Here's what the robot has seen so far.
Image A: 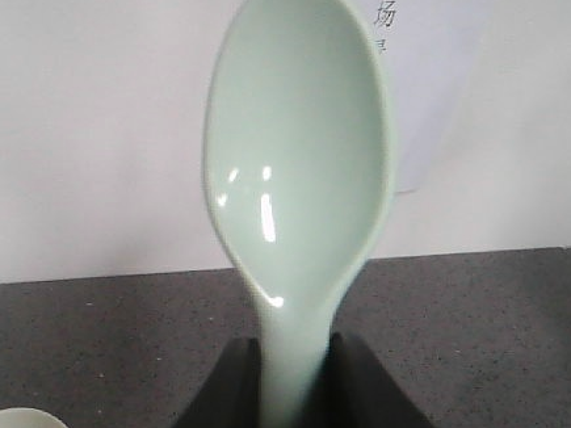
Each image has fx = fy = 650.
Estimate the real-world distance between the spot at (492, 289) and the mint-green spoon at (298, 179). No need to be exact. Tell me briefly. I get 65cm.
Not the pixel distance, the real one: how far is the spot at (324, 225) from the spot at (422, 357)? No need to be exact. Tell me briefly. About 55cm, straight-line.
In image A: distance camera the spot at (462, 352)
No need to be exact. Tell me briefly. 66cm or so.
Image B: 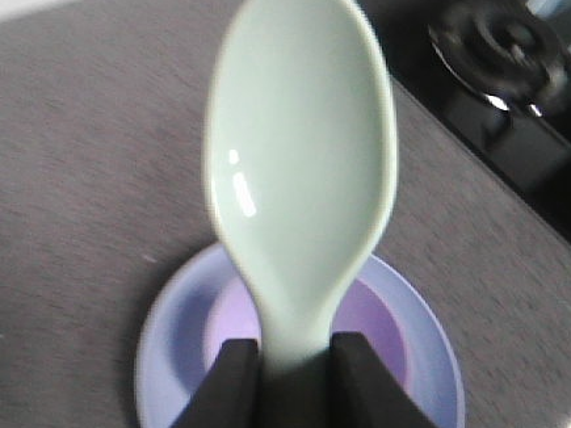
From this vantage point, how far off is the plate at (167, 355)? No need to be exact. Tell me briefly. 40cm.
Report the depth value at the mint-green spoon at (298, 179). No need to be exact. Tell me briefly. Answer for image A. About 13cm.
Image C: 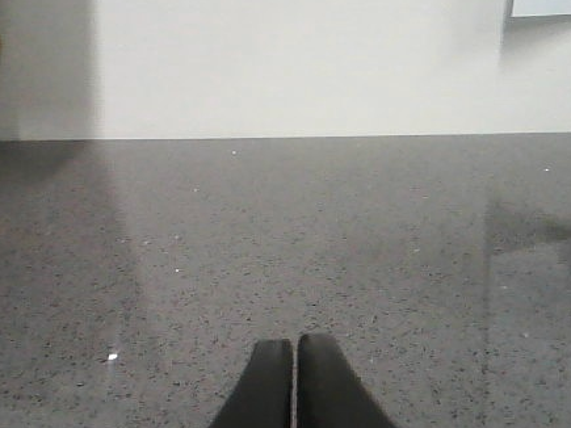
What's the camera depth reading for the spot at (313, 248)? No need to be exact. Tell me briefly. It's about 41cm away.
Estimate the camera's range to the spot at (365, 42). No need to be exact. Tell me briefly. Approximately 64cm.
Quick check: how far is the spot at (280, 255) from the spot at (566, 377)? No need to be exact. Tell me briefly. Estimated: 18cm.
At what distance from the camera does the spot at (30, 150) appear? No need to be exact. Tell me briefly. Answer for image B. About 48cm from the camera.
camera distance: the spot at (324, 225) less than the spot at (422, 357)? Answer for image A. yes
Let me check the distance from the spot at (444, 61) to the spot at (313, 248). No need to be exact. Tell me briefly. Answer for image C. Somewhere around 31cm.
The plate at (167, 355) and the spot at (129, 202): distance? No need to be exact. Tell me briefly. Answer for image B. I'd say 13cm.
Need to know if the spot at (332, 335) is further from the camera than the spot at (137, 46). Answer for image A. no
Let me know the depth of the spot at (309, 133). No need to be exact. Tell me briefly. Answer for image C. Its depth is about 68cm.
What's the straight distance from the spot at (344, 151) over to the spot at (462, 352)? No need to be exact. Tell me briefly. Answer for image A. It's about 57cm.
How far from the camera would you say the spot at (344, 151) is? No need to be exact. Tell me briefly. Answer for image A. It's 13cm away.
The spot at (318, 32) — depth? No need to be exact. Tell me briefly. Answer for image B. I'd estimate 13cm.
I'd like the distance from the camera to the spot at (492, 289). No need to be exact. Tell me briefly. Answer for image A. Depth: 73cm.
